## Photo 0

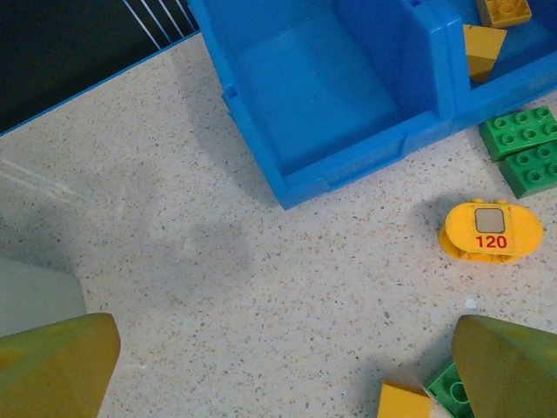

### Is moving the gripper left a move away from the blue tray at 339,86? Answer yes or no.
yes

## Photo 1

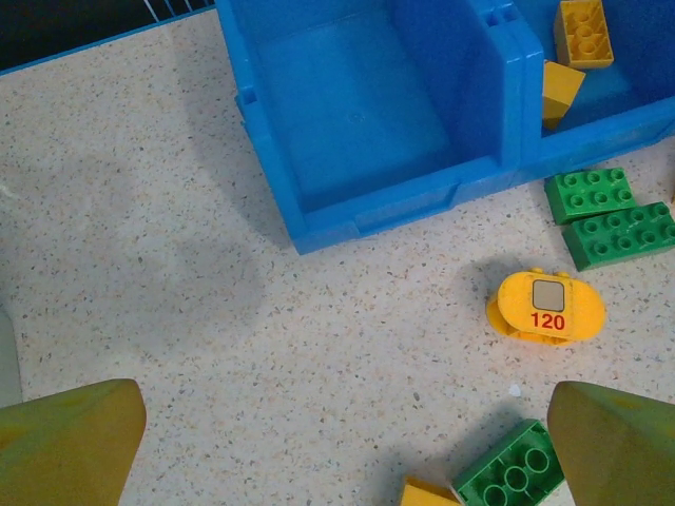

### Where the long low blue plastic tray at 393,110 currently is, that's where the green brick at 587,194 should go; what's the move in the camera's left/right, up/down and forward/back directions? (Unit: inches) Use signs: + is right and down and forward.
(-5.1, -3.1, 2.3)

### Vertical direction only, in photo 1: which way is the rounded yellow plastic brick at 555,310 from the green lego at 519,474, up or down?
up

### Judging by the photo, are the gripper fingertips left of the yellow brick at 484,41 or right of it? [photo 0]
left

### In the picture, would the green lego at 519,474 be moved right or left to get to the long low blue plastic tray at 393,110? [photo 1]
left

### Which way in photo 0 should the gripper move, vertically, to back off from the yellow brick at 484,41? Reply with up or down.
down

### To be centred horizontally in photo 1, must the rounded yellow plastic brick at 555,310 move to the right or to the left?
left

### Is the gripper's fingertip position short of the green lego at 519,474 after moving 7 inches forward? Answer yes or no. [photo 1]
no

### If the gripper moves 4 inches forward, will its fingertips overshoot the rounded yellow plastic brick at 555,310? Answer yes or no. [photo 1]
no

